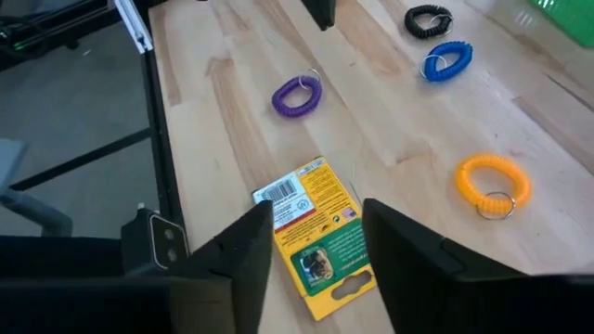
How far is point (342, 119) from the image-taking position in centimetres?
30.0

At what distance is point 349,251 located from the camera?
22.7 cm

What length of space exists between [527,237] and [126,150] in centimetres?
151.9

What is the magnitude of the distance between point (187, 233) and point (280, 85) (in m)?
0.184

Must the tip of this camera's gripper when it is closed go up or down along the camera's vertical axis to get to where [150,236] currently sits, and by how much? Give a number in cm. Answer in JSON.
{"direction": "down", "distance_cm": 3.2}

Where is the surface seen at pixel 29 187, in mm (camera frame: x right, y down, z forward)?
(-1253, 103, 1409)

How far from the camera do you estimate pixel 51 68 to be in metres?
1.911

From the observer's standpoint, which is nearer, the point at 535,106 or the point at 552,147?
the point at 552,147

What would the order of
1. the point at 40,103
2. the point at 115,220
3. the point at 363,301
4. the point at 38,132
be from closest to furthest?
1. the point at 363,301
2. the point at 115,220
3. the point at 38,132
4. the point at 40,103

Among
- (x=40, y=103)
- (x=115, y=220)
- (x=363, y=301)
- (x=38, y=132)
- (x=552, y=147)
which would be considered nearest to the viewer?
(x=363, y=301)

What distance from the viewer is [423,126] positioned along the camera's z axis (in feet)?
0.911

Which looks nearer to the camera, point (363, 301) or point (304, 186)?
point (363, 301)

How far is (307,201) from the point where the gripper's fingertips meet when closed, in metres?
0.144

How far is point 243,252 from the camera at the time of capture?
68 millimetres

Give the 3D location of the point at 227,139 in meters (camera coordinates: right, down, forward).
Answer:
(-0.070, -0.028, 0.316)

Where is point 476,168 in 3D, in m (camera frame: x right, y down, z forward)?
(0.149, 0.002, 0.247)

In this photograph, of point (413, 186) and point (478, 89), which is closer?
point (413, 186)

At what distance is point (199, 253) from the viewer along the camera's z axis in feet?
0.221

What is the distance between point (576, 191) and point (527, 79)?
0.115m

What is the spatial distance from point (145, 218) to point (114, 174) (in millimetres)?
1307

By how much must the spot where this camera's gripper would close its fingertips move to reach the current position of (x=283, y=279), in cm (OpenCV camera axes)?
(-2.0, 7.0, 12.7)

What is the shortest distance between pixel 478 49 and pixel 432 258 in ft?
1.063

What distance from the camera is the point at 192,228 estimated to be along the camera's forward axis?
27.4 centimetres

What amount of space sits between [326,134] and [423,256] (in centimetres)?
23.3

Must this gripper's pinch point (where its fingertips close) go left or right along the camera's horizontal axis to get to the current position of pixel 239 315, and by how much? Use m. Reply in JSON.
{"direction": "left", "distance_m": 0.022}

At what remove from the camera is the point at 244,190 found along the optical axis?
0.282 meters

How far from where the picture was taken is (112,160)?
4.528ft
